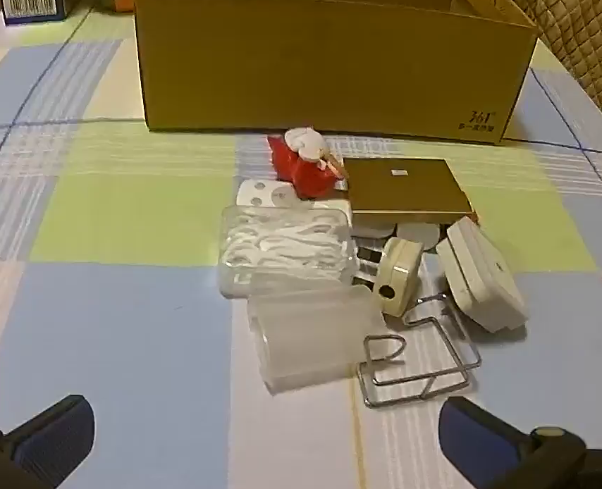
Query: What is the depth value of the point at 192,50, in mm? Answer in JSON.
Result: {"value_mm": 386}
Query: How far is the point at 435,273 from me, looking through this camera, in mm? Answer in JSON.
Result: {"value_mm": 362}
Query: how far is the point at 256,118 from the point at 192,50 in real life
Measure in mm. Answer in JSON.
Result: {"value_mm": 85}
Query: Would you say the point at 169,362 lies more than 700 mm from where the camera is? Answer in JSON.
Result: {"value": false}
